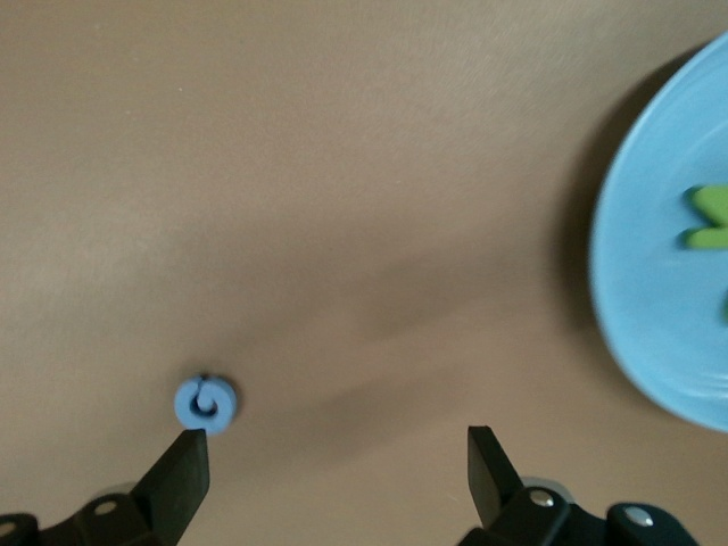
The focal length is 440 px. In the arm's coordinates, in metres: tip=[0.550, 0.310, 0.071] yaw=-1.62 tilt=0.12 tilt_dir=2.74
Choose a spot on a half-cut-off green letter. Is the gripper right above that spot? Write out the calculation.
Half-cut-off green letter: at (711, 218)
Going straight down, the gripper lands at: (350, 356)
Error right in the image ≈ 0.177 m
Error up in the image ≈ 0.071 m
Image right, in the arm's axes = (cos(yaw), sin(yaw)) = (cos(-1.62), sin(-1.62)) = (-0.049, -0.999)
Image up, in the arm's axes = (-sin(yaw), cos(yaw)) = (0.999, -0.049)
Move = error right × image right + error up × image up = 0.177 × (-0.049, -0.999) + 0.071 × (0.999, -0.049) = (0.062, -0.180) m
Goal = tip + move = (0.550, 0.310) + (0.062, -0.180) = (0.612, 0.130) m
Length of the move = √(0.062² + (-0.180)²) = 0.190 m
Lined up (within 0.02 m)? 0.190 ≥ 0.02, so no
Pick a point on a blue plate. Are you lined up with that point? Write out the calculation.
Blue plate: at (648, 307)
Going straight down, the gripper lands at: (350, 356)
Error right in the image ≈ 0.150 m
Error up in the image ≈ 0.028 m
Image right, in the arm's axes = (cos(yaw), sin(yaw)) = (cos(-1.62), sin(-1.62)) = (-0.049, -0.999)
Image up, in the arm's axes = (-sin(yaw), cos(yaw)) = (0.999, -0.049)
Move = error right × image right + error up × image up = 0.150 × (-0.049, -0.999) + 0.028 × (0.999, -0.049) = (0.021, -0.151) m
Goal = tip + move = (0.550, 0.310) + (0.021, -0.151) = (0.571, 0.159) m
Length of the move = √(0.021² + (-0.151)²) = 0.152 m
Lined up (within 0.02 m)? 0.152 ≥ 0.02, so no
